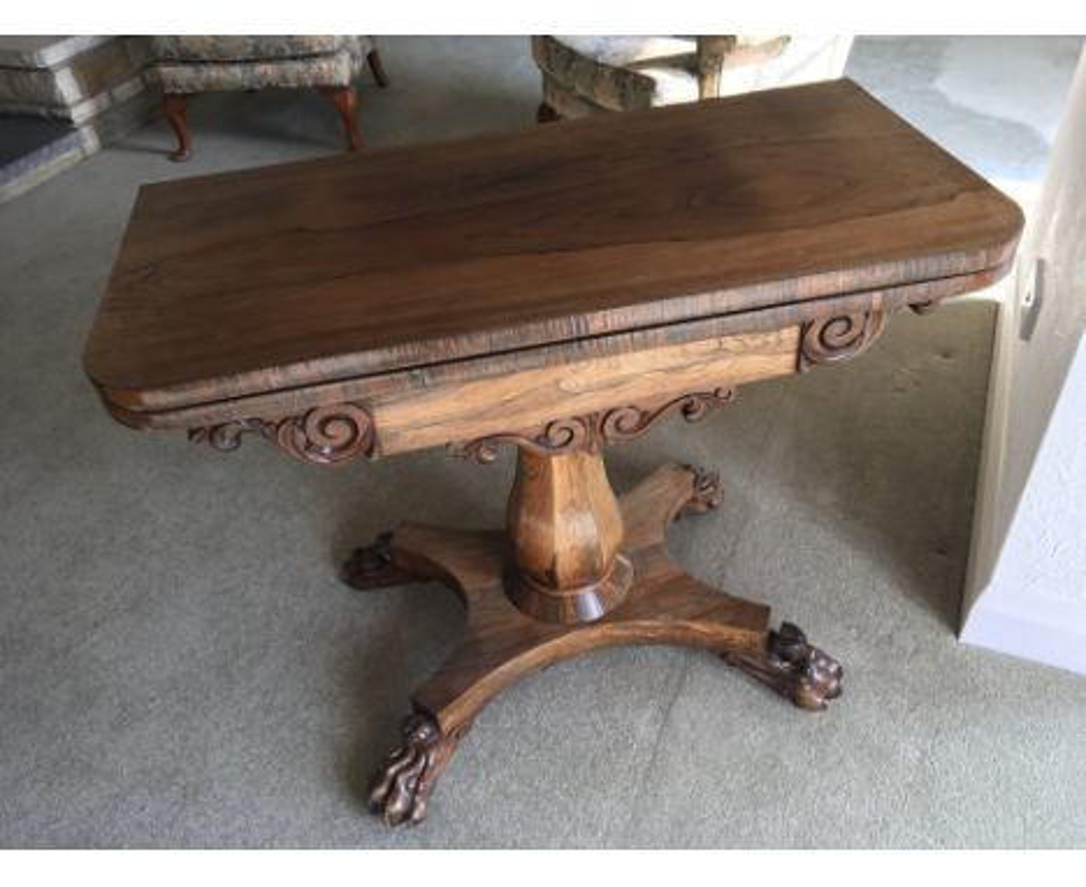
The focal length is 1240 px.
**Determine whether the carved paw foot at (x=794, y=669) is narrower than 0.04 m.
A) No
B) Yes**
A)

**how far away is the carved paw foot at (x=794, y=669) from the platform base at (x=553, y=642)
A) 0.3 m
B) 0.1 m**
A)

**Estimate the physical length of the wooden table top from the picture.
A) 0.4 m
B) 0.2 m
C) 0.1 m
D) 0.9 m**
D)

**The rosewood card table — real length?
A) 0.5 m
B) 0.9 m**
B)

